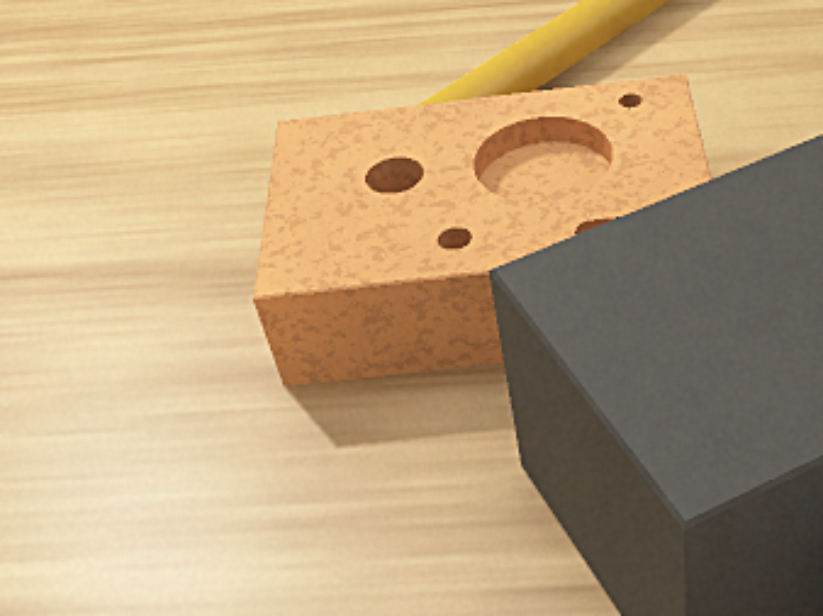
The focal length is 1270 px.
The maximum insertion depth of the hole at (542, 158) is 0.007 m.
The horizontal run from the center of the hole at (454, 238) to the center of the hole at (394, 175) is 0.029 m.
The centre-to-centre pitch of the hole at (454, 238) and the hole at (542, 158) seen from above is 0.033 m.
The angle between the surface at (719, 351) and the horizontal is 0°.
